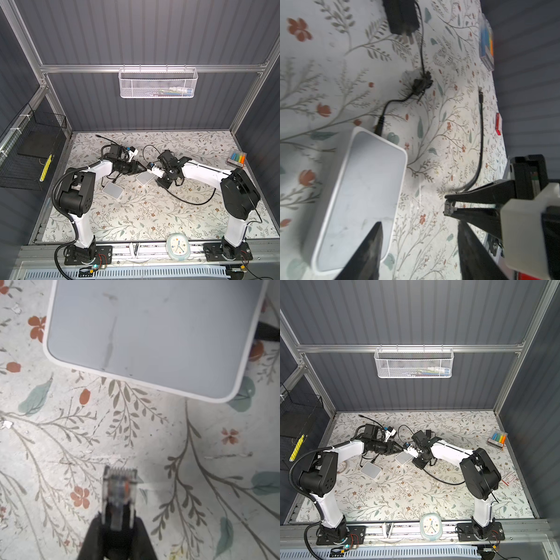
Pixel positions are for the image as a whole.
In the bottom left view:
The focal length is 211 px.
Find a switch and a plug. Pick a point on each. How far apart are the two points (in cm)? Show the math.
Switch: pixel (153, 314), depth ≈ 10.5 cm
Plug: pixel (119, 489), depth ≈ 7.3 cm
Offset in the image plane ≈ 7.2 cm
Depth offset = 10.5 - 7.3 = 3.2 cm
Straight-line distance = √(offset in the image plane² + depth offset²) = √(7.2² + 3.2²) = 7.9 cm
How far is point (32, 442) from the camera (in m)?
0.139
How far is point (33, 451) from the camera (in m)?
0.139
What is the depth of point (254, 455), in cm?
13.0
